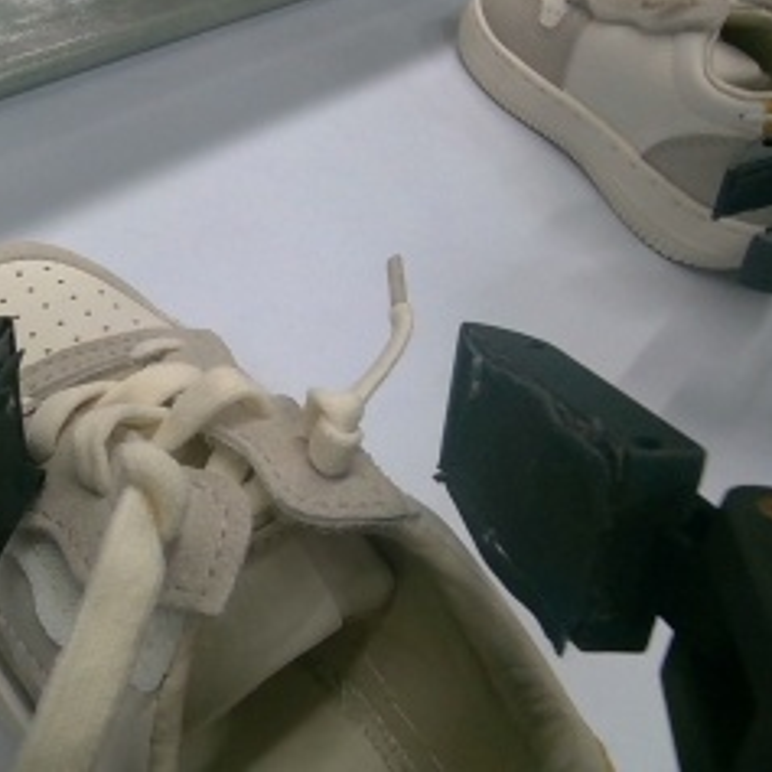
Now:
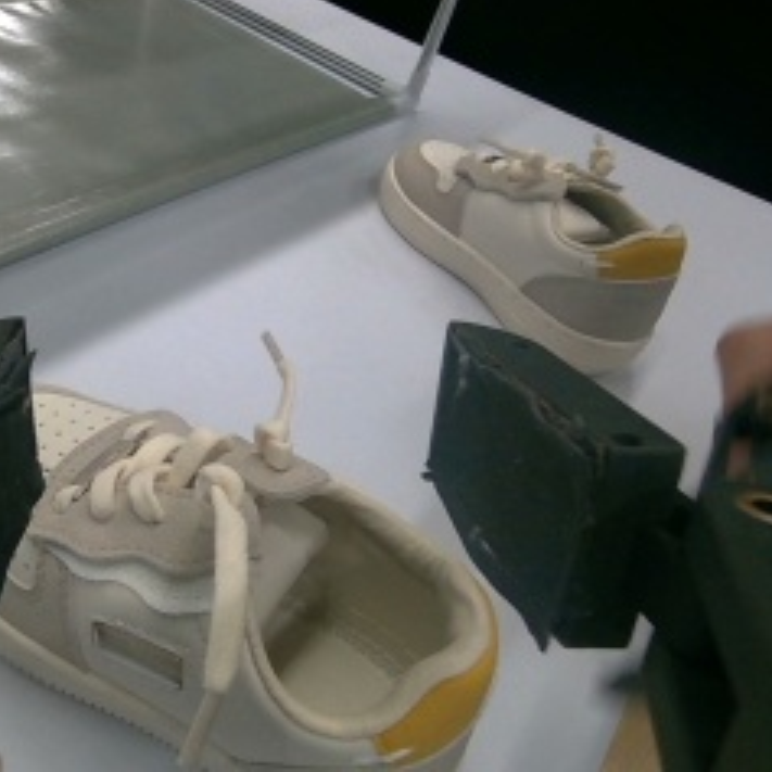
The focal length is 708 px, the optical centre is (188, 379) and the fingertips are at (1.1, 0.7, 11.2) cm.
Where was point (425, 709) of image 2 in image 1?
out of view
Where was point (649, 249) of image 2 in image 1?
out of view
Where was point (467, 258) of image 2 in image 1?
[571, 117]
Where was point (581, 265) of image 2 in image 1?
[740, 119]
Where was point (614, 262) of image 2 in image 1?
out of view
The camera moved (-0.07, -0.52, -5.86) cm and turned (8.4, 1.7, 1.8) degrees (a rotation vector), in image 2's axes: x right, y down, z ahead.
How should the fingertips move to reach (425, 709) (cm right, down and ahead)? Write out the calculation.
Match in image 1: out of view, so can't triangulate
Depth ≈ 12.9 cm
Right of the camera = (x − centre x) × depth / focal length = (425 − 188) × 12.9 / 708 = 4.3 cm
Down from the camera = (y − centre y) × depth / focal length = (709 − 379) × 12.9 / 708 = 6.0 cm
Offset = (right, down, depth) − fingertips = (4.3, 6.0, 12.9) − (1.1, 0.7, 11.2) = (3.2, 5.3, 1.7) cm
Between the fingers? no
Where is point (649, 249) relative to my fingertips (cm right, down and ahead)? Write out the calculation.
Match in image 1: out of view, so can't triangulate
Depth ≈ 27.8 cm
Right of the camera ≈ 18.3 cm
Down from the camera ≈ -5.2 cm
Offset = (right, down, depth) − fingertips = (18.3, -5.2, 27.8) − (1.1, 0.7, 11.2) = (17.2, -5.9, 16.6) cm
Between the fingers? no
